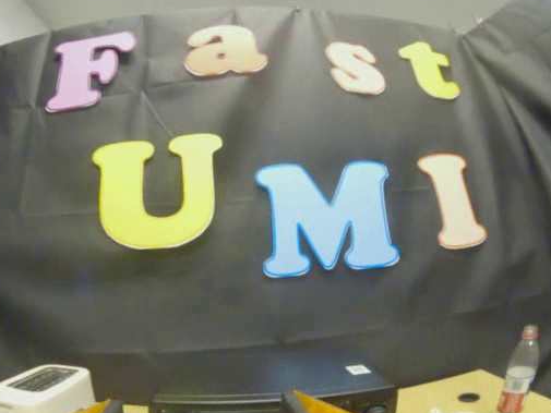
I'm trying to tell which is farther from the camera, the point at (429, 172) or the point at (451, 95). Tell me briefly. Looks like the point at (451, 95).
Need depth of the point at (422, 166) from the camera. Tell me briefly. Somewhere near 1039 mm.
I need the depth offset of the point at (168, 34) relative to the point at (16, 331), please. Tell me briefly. by 434 mm
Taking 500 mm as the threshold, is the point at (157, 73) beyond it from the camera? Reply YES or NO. YES
